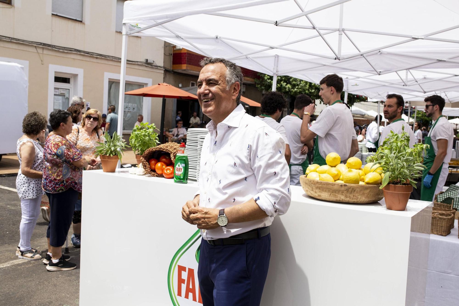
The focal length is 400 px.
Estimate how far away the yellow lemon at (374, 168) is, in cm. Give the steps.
Edges: (363, 169), (382, 169)
Physical size ≈ 11.4 cm
Size in pixels = 382 − 363 = 19 px
Depth = focal length × physical size / size in pixels = 400 × 11.4 / 19 = 240.0 cm
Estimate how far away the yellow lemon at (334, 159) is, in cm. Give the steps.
Edges: (325, 159), (340, 159)
Physical size ≈ 9.5 cm
Size in pixels = 340 − 325 = 15 px
Depth = focal length × physical size / size in pixels = 400 × 9.5 / 15 = 253.3 cm
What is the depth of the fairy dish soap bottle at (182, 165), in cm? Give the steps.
Edges: (182, 142), (180, 183)
Physical size ≈ 30.1 cm
Size in pixels = √((182 − 180)² + (183 − 142)²) = 41 px
Depth = focal length × physical size / size in pixels = 400 × 30.1 / 41 = 293.7 cm
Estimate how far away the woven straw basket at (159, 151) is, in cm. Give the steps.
Edges: (140, 159), (175, 159)
Physical size ≈ 28.5 cm
Size in pixels = 175 − 140 = 35 px
Depth = focal length × physical size / size in pixels = 400 × 28.5 / 35 = 325.7 cm
